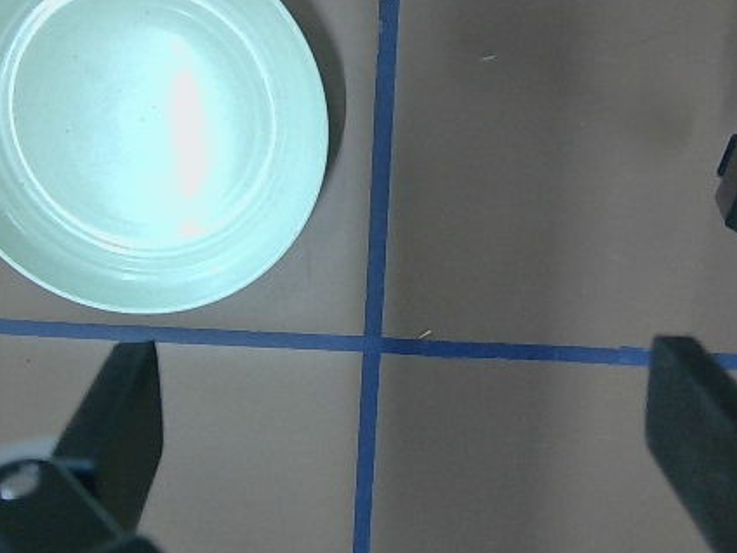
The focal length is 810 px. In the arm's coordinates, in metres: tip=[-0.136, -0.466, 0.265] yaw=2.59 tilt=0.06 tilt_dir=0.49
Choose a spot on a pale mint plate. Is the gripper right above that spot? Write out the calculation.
Pale mint plate: pixel (131, 101)
Where the gripper would land: (393, 104)
Offset right in the picture ≈ -0.133 m
Offset up in the picture ≈ 0.004 m
Picture right, in the arm's axes = (cos(yaw), sin(yaw)) = (cos(2.59), sin(2.59)) = (-0.852, 0.524)
Picture up, in the arm's axes = (-sin(yaw), cos(yaw)) = (-0.524, -0.852)
Move = offset right × picture right + offset up × picture up = -0.133 × (-0.852, 0.524) + 0.004 × (-0.524, -0.852) = (0.111, -0.073) m
New position = tip + move = (-0.136, -0.466) + (0.111, -0.073) = (-0.025, -0.539) m
Length of the move = √(0.111² + (-0.073)²) = 0.133 m
Lined up (within 0.02 m)? 0.133 ≥ 0.02, so no
